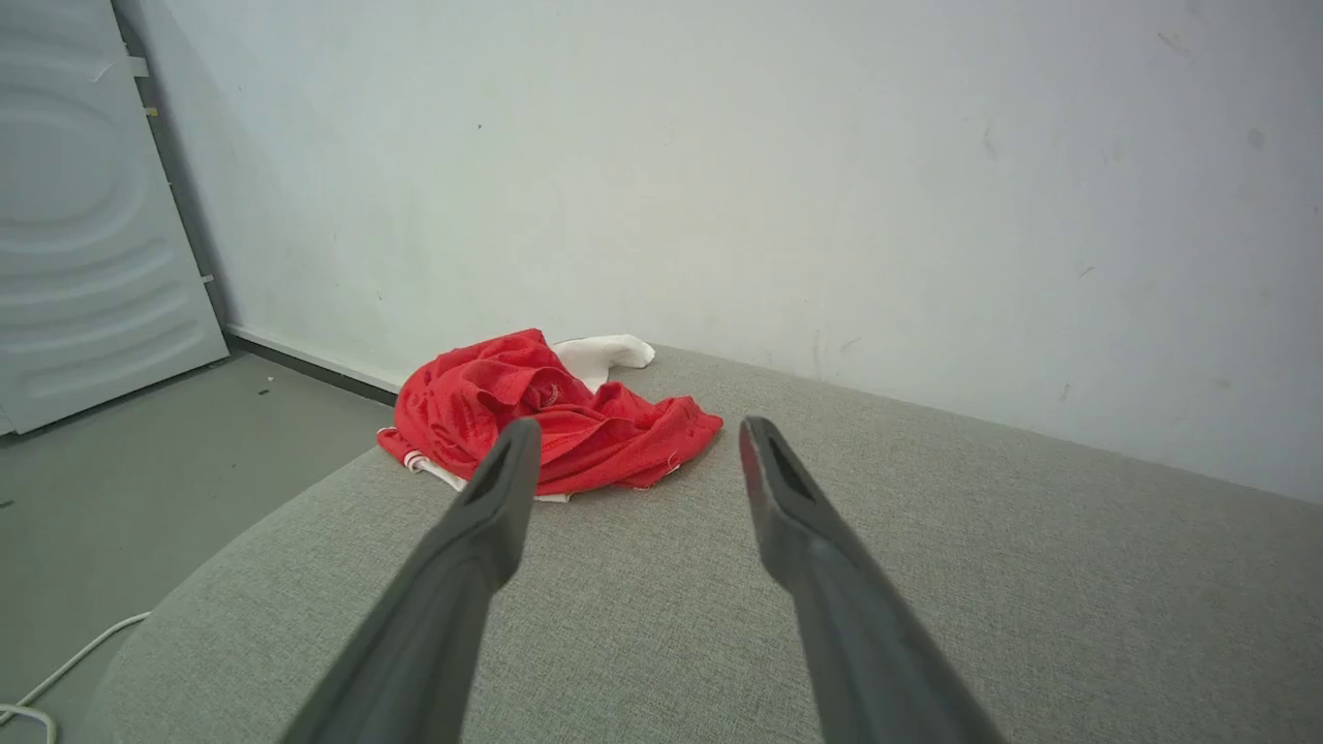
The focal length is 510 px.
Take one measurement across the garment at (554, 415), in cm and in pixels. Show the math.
Physical size ≈ 23.7 cm
Opposite edges: (396, 405), (719, 426)
Size in the image = √((719 - 396)² + (426 - 405)²) = 324 px
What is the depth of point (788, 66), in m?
0.52
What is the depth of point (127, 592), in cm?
68.8
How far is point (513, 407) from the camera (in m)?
0.33
